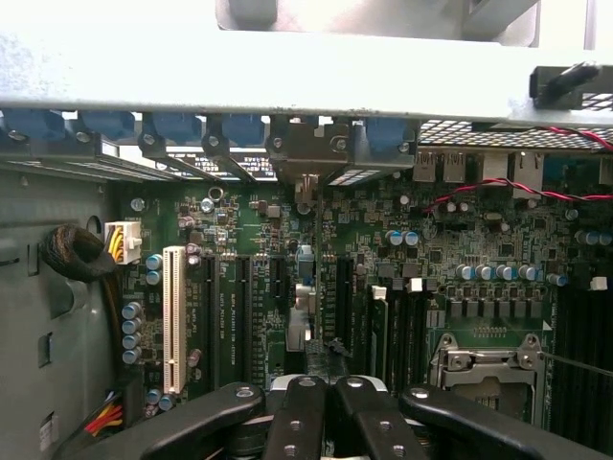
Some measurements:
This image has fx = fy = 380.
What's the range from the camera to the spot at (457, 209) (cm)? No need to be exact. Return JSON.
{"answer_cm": 23}
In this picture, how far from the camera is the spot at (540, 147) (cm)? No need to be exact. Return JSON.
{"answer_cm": 20}
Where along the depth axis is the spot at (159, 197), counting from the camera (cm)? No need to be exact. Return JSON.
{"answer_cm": 23}
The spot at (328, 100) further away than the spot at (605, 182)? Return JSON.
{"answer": false}
